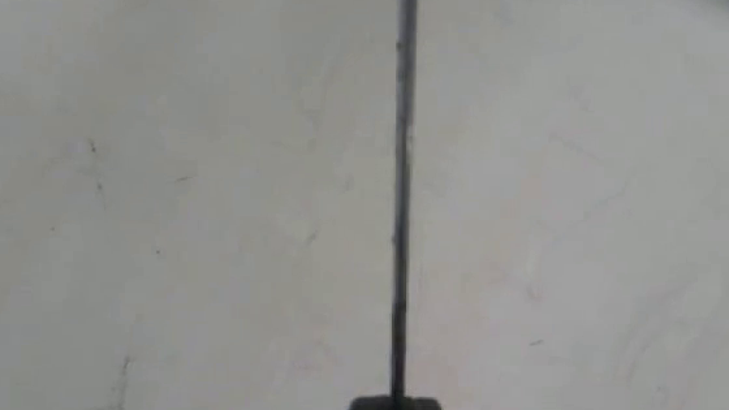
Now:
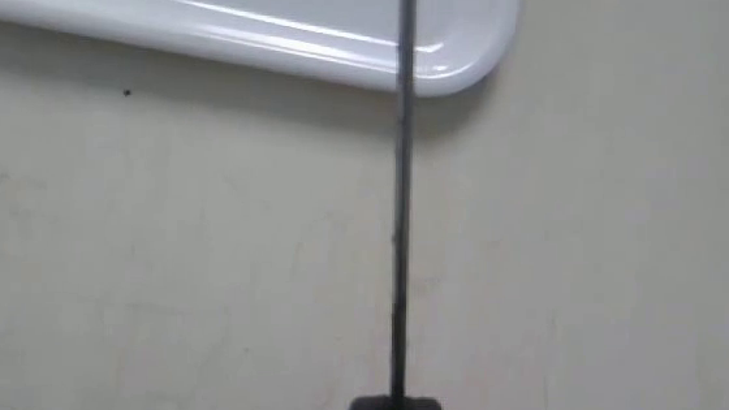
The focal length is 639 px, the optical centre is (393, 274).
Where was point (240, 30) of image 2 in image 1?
out of view
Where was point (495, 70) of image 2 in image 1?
out of view
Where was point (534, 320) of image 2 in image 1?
out of view
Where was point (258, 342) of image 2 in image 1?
[642, 211]
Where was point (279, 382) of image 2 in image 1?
[644, 254]
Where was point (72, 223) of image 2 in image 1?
[537, 41]
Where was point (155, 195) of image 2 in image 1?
[614, 42]
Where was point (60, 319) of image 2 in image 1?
[492, 122]
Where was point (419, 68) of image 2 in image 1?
out of view
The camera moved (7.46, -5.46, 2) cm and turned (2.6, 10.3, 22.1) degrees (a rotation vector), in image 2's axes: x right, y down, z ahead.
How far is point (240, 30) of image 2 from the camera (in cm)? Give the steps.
Match in image 1: out of view, so can't triangulate
Depth by eye ≈ 19.7 cm
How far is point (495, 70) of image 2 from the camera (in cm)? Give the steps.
Match in image 1: out of view, so can't triangulate
Depth by eye ≈ 22.1 cm
